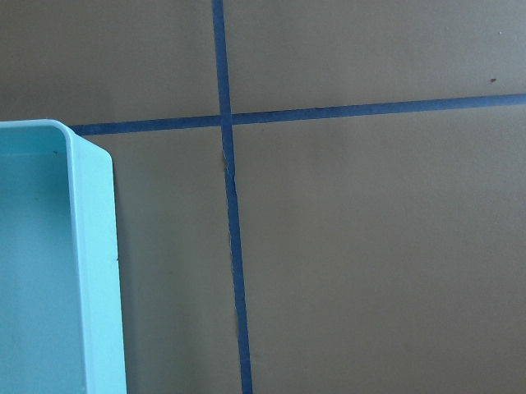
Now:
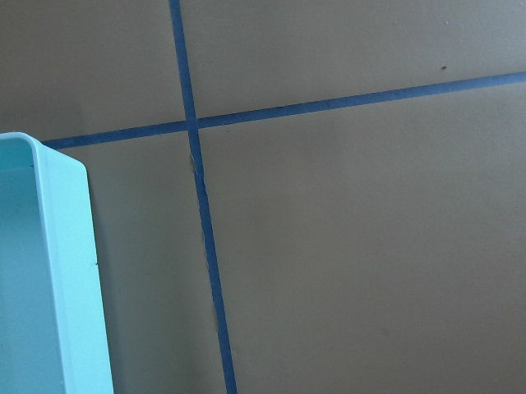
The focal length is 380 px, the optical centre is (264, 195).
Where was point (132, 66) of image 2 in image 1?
[167, 53]
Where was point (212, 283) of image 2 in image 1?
[235, 287]
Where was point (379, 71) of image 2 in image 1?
[426, 78]
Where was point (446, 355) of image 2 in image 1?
[469, 376]
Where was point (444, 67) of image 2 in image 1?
[493, 79]
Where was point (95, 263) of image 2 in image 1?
[116, 259]
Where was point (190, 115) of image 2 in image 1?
[225, 110]
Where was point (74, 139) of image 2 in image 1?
[100, 127]
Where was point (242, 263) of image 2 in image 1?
[268, 269]
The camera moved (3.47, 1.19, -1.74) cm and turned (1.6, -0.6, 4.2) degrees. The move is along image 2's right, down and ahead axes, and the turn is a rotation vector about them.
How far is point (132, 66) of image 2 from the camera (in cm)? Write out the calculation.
Same point in image 1: (167, 53)
Lens distortion: small
Corrected for the turn = (167, 53) rotated by (-1.6, 0.6, -4.2) degrees = (163, 73)
Disparity in x = 163 - 132 = 31 px
Pixels from centre = 163 - 264 = -101 px
Depth = (focal length * move right - pixels from centre * move ahead) / disparity = (380 * 3.47 - (-101) * (-1.74)) / 31 = (1318.6 - 175.74) / 31 = 1142.86 / 31 = 36.9 cm
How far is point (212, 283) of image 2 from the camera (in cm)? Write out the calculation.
Same point in image 1: (235, 287)
Lens distortion: small
Corrected for the turn = (235, 287) rotated by (-1.6, 0.6, -4.2) degrees = (246, 300)
Disparity in x = 246 - 212 = 34 px
Pixels from centre = 246 - 264 = -18 px
Depth = (focal length * move right - pixels from centre * move ahead) / disparity = (380 * 3.47 - (-18) * (-1.74)) / 34 = (1318.6 - 31.32) / 34 = 1287.28 / 34 = 37.9 cm
